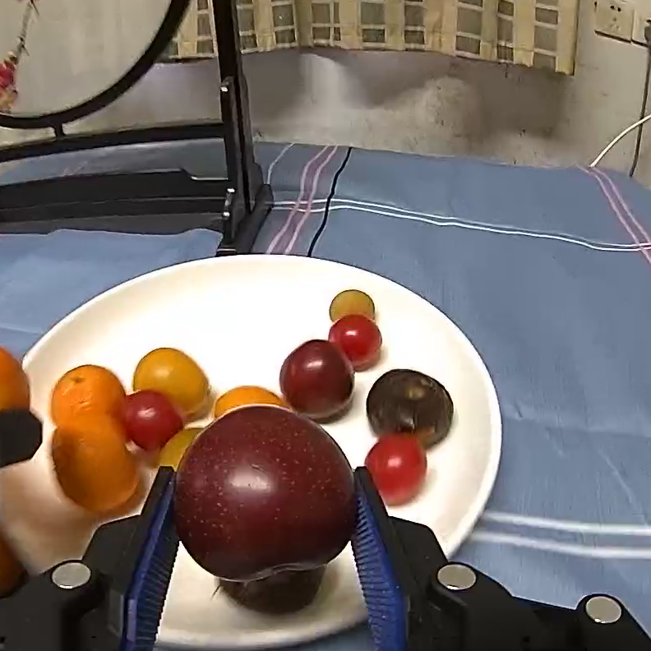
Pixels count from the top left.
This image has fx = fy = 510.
| the dark red plum seen at (264, 491) aperture needed | 38 millimetres |
| nearest pick (the dark red plum seen at (264, 491), the small plum seen at (316, 378)) | the dark red plum |
